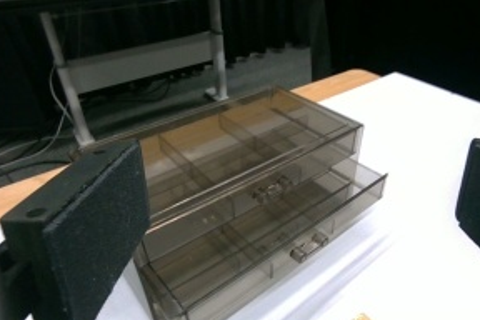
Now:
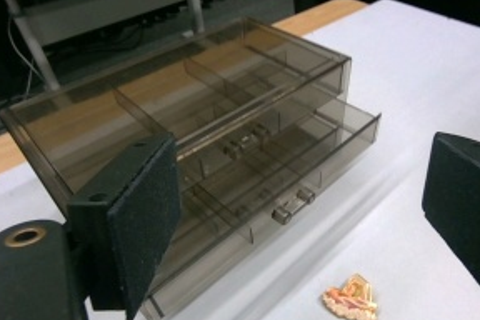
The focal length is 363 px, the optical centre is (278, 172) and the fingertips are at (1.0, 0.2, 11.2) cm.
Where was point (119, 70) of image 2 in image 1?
[166, 123]
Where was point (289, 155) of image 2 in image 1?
[306, 204]
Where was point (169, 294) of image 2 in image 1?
[200, 314]
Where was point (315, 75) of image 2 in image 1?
[332, 138]
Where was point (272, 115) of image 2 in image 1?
[294, 169]
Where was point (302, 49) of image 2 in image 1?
[321, 114]
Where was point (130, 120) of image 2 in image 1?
[172, 166]
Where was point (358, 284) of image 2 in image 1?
out of view
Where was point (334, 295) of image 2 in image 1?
out of view
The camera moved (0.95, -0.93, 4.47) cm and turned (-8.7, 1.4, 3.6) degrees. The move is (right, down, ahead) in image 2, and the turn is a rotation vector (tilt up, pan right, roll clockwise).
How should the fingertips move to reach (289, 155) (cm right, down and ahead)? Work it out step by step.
In image 1: (306, 204)
Lens distortion: small
With the camera's turn undone = (306, 204) rotated by (8.7, -1.4, -3.6) degrees = (297, 147)
Shift in x = 297 - 289 = 8 px, too small to triangulate
Depth by eye: about 31.5 cm
Right of the camera = (x - centre x) * depth / focal length = (289 - 278) * 31.5 / 363 = 1.0 cm
Down from the camera = (y - centre y) * depth / focal length = (155 - 172) * 31.5 / 363 = -1.5 cm
Offset = (right, down, depth) - fingertips = (1.0, -1.5, 31.5) - (1.0, 0.2, 11.2) = (0.0, -1.7, 20.3) cm
Is that point where the fingertips would close? no
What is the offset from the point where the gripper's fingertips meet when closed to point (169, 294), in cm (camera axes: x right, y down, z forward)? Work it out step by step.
In image 1: (200, 314)
Lens distortion: small
With the camera's turn undone = (200, 314) rotated by (8.7, -1.4, -3.6) degrees = (202, 259)
Shift in y = 259 - 294 = -35 px
Pixels from centre = 259 - 172 = 87 px
Depth = (focal length * move down - pixels from centre * move ahead) / shift = (363 * (-0.93) - 87 * 4.47) / (-35) = (-337.59 - 388.89) / (-35) = -726.48 / (-35) = 20.8 cm
Right of the camera = (x - centre x) * depth / focal length = (169 - 278) * 20.8 / 363 = -6.2 cm
Down from the camera = (y - centre y) * depth / focal length = (294 - 172) * 20.8 / 363 = 7.0 cm
Offset = (right, down, depth) - fingertips = (-6.2, 7.0, 20.8) - (1.0, 0.2, 11.2) = (-7.2, 6.8, 9.6) cm
Is that point where the fingertips would close? no
